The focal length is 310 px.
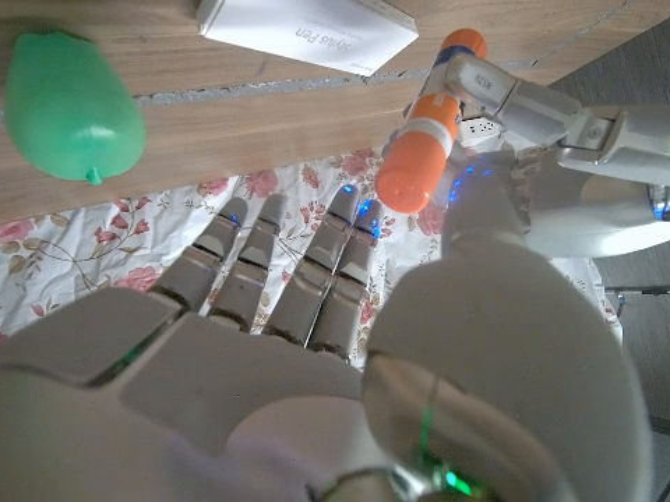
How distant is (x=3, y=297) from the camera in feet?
1.283

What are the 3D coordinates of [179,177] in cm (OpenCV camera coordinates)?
(-23.7, -10.2, 46.0)

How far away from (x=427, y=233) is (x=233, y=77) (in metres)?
0.518

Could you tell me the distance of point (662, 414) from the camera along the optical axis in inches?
67.78

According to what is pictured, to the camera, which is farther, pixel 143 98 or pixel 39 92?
pixel 143 98

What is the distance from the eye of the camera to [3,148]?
0.251 metres

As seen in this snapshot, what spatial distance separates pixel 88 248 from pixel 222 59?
1.194 feet

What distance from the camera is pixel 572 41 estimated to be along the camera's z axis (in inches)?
19.83

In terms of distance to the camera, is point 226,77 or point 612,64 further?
point 612,64

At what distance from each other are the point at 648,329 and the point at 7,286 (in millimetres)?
2414

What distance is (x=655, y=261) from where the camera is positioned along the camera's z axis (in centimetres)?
160.2

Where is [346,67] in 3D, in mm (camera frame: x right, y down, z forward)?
(10, -159, 300)

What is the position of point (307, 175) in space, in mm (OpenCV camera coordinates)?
(-56, -138, 616)

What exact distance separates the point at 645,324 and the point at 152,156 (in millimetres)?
2260

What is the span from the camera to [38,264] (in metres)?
0.411

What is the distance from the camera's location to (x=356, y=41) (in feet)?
0.880

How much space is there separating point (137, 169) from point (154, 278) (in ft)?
0.558

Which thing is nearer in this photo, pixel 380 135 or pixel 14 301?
pixel 14 301

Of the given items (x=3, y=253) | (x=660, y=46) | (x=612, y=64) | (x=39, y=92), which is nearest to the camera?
(x=39, y=92)

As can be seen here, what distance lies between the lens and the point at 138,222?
475 mm

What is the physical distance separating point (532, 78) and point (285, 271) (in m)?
0.565

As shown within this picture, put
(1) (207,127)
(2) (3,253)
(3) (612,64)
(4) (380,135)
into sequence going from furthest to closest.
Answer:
1. (3) (612,64)
2. (4) (380,135)
3. (2) (3,253)
4. (1) (207,127)

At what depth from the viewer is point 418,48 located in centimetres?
35.3
